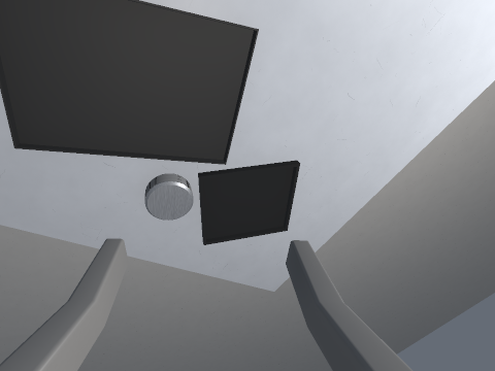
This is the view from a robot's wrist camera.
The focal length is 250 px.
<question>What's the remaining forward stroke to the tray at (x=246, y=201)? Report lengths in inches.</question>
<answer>14 inches.</answer>
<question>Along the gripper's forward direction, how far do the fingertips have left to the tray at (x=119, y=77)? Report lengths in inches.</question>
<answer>12 inches.</answer>
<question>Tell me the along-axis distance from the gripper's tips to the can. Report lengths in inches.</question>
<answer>11 inches.</answer>
